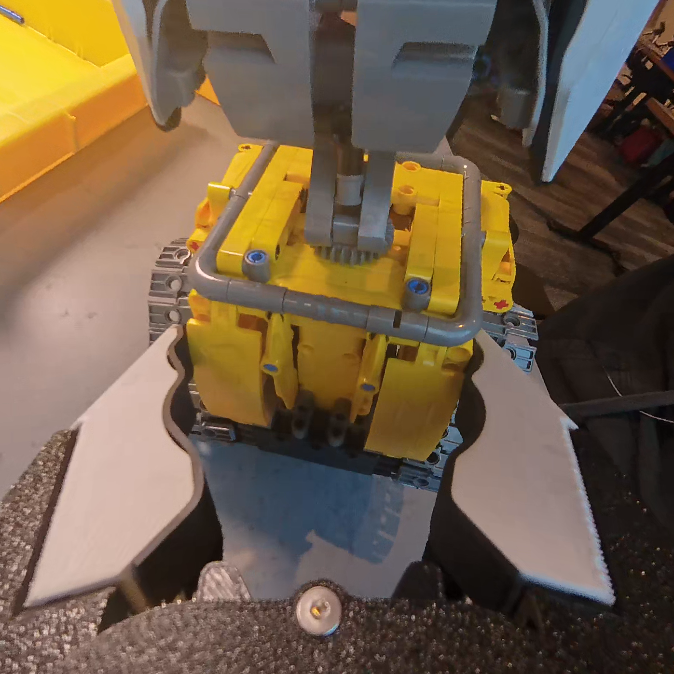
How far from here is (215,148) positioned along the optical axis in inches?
13.51

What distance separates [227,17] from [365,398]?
10.4 centimetres

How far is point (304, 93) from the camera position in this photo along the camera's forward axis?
85mm

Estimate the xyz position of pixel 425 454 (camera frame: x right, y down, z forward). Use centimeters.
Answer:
(3.3, 4.5, 14.3)

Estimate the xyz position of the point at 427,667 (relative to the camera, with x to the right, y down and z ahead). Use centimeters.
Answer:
(1.1, 4.0, 4.4)

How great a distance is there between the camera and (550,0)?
0.079m

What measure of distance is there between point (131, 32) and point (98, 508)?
0.101m

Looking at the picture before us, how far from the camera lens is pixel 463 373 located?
119mm

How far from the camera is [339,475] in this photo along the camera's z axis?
22.2 cm

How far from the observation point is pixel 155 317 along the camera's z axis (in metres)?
0.161

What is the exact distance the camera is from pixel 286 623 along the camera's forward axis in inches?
1.88

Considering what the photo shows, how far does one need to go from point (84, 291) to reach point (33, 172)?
6.8 centimetres

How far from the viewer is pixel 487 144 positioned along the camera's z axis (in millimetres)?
2856

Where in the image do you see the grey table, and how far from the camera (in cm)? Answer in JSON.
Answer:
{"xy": [43, 352], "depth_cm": 19.3}
